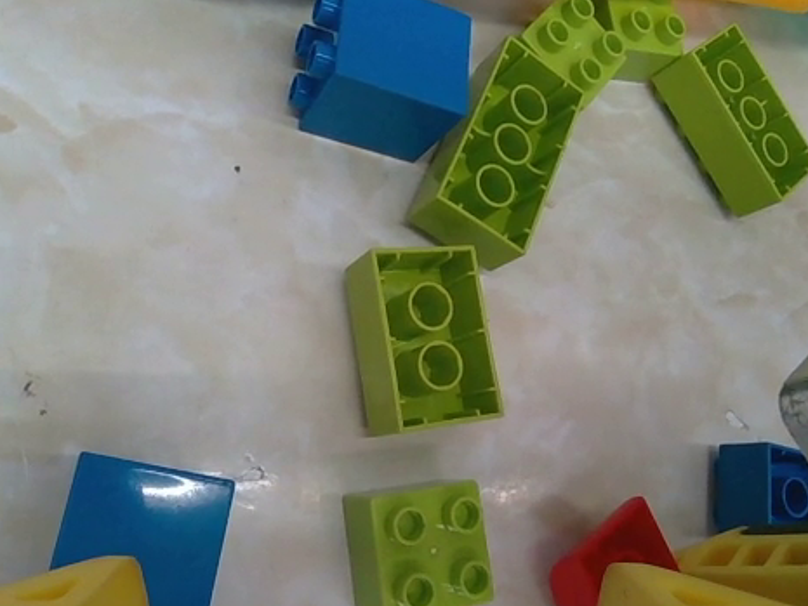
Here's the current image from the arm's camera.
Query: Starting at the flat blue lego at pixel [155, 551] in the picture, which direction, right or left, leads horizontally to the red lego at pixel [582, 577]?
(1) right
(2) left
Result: (1) right
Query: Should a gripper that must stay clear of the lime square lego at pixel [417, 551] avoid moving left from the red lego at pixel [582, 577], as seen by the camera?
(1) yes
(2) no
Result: (1) yes
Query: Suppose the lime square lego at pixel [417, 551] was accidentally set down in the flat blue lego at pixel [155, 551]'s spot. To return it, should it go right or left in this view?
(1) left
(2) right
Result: (2) right
